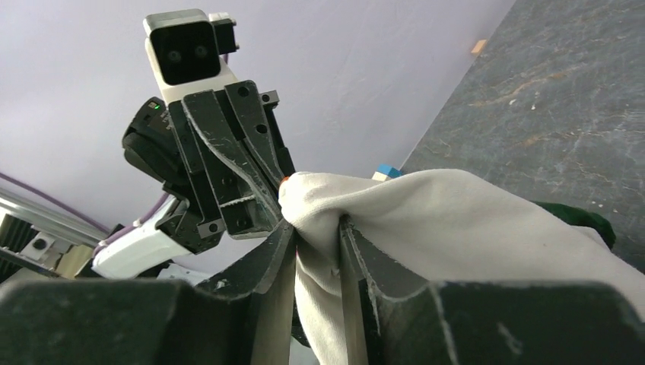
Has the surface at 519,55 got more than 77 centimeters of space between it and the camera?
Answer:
Nope.
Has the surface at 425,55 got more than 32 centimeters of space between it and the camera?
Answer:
Yep.
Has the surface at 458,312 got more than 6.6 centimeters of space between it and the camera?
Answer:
Nope.
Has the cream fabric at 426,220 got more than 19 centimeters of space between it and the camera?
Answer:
Nope.
